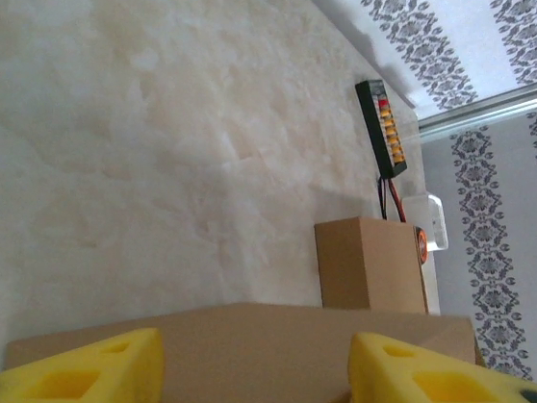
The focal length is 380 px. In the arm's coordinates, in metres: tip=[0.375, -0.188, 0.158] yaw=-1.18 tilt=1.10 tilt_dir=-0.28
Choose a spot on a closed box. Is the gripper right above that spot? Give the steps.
Closed box: pixel (370, 264)
Going straight down, the gripper lands at: (39, 342)
Offset right in the image ≈ 0.266 m
Offset up in the image ≈ 0.068 m
Image right, in the arm's axes = (cos(yaw), sin(yaw)) = (cos(-1.18), sin(-1.18)) = (0.381, -0.925)
Image up, in the arm's axes = (-sin(yaw), cos(yaw)) = (0.925, 0.381)
Move = offset right × image right + offset up × image up = 0.266 × (0.381, -0.925) + 0.068 × (0.925, 0.381) = (0.164, -0.220) m
New position = tip + move = (0.375, -0.188) + (0.164, -0.220) = (0.539, -0.408) m
Distance to move = √(0.164² + (-0.220)²) = 0.274 m
Lined up (within 0.02 m)? 0.274 ≥ 0.02, so no
